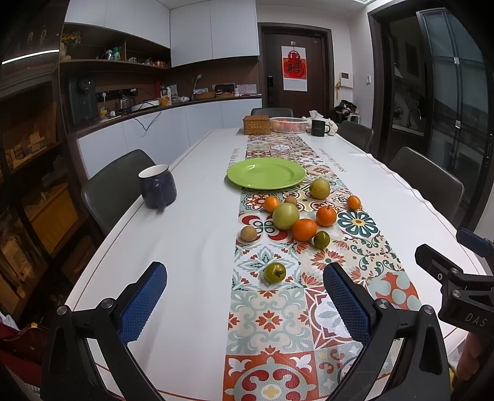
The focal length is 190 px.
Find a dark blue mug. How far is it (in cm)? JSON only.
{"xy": [158, 190], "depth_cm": 37.8}
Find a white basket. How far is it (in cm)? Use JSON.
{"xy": [280, 124], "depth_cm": 106.6}
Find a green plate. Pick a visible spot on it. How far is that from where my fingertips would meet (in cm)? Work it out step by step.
Where the fingertips would meet: at (244, 259), depth: about 13.1 cm
Green plate: at (259, 173), depth: about 54.7 cm
Ahead = object depth - fingertip depth = 54.7 - 13.1 = 41.6 cm
Right of the fingertips: about 4.3 cm
Down from the fingertips: about -14.2 cm
Straight-line distance = sqrt(ahead^2 + right^2 + down^2) = sqrt(41.6^2 + 4.3^2 + (-14.2)^2) = 44.2 cm
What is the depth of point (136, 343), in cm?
16.5
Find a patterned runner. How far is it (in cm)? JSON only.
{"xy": [290, 347], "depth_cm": 16.7}
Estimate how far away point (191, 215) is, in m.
0.396
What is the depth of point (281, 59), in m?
1.886
